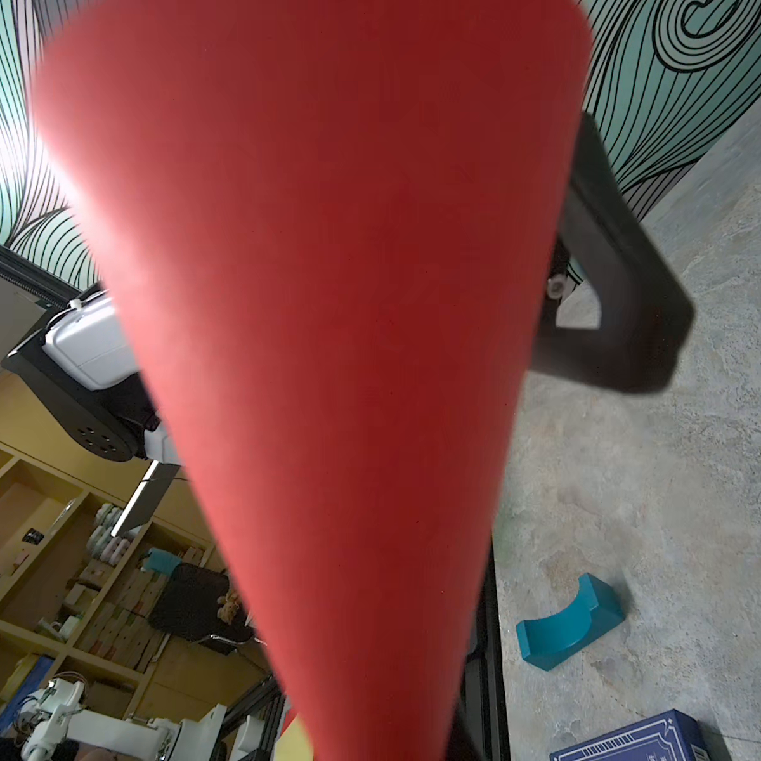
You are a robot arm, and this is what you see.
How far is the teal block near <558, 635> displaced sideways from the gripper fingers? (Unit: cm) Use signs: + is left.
-12.3

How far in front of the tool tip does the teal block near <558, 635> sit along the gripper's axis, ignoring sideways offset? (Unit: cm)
14.1

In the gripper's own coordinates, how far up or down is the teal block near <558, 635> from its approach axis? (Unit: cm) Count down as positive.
21.3

